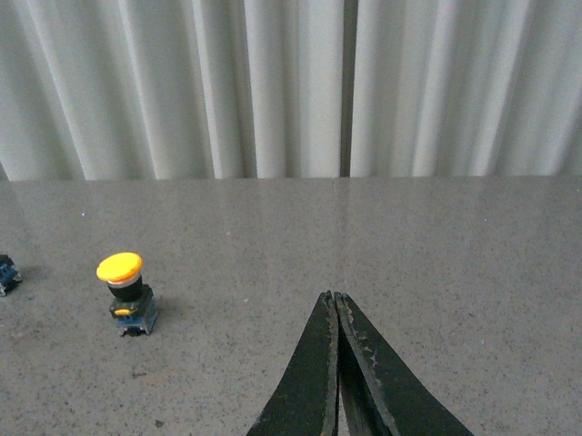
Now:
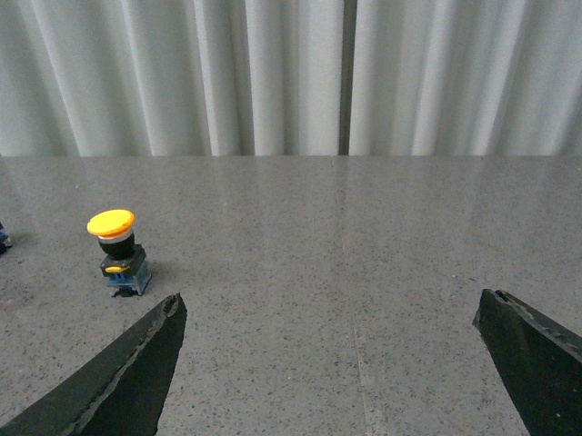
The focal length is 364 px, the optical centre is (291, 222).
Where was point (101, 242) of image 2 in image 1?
[110, 287]
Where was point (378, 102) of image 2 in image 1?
[379, 125]
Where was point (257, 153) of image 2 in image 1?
[260, 175]
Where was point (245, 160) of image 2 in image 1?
[247, 183]
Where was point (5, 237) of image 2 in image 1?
[16, 273]
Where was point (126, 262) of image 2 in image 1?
[135, 305]
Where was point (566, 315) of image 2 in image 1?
[563, 354]
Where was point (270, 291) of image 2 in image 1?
[274, 329]
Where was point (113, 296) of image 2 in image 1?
[121, 336]
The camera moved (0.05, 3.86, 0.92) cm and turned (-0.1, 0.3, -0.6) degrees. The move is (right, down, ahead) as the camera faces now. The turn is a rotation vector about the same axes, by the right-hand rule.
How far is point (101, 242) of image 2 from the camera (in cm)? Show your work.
Same point in image 1: (110, 287)
Lens distortion: small
Corrected for the turn = (110, 287) rotated by (0.1, -0.3, 0.6) degrees = (107, 285)
Disparity in y = 285 - 242 = 43 px
Pixels from centre = 285 - 222 = 63 px
Depth = (focal length * move down - pixels from centre * move ahead) / disparity = (364 * 3.86 - 63 * 0.92) / 43 = (1405.04 - 57.96) / 43 = 1347.08 / 43 = 31.3 cm
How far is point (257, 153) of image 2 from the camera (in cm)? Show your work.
Same point in image 1: (260, 175)
Lens distortion: small
Corrected for the turn = (260, 175) rotated by (0.1, -0.3, 0.6) degrees = (259, 174)
Disparity in y = 174 - 153 = 21 px
Pixels from centre = 174 - 222 = -48 px
Depth = (focal length * move down - pixels from centre * move ahead) / disparity = (364 * 3.86 - (-48) * 0.92) / 21 = (1405.04 - (-44.16)) / 21 = 1449.2 / 21 = 69.0 cm
